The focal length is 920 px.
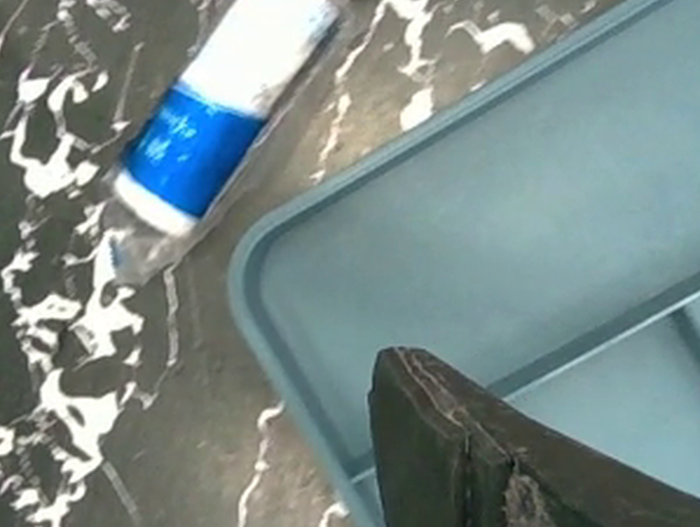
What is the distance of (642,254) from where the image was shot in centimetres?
28.5

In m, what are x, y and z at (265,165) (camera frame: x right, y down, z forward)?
(-0.027, -0.031, 0.294)

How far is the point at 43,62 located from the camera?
0.298 metres

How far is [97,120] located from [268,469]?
128 millimetres

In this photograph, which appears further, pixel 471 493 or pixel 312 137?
pixel 312 137

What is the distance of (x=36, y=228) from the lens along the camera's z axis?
0.985 ft

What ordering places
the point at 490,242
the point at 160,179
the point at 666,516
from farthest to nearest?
the point at 490,242
the point at 160,179
the point at 666,516

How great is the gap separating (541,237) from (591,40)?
59mm

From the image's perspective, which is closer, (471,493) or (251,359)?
(471,493)

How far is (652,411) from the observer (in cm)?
28.8

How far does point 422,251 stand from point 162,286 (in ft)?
0.277

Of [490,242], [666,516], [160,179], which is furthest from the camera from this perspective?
[490,242]

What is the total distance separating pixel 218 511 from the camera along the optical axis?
0.301 m

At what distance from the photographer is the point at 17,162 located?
0.300 metres

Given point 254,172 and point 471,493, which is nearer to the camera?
point 471,493

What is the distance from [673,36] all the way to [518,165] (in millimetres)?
56

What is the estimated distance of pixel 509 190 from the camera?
0.940 ft

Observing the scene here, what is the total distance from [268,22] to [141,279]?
3.66 inches

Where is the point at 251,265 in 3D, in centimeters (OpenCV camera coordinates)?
(-3.0, 0.1, 27.5)

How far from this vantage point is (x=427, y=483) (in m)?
0.116

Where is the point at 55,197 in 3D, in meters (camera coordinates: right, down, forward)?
(-0.099, -0.022, 0.299)

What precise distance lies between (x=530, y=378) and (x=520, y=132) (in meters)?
0.073

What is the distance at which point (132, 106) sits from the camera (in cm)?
29.6
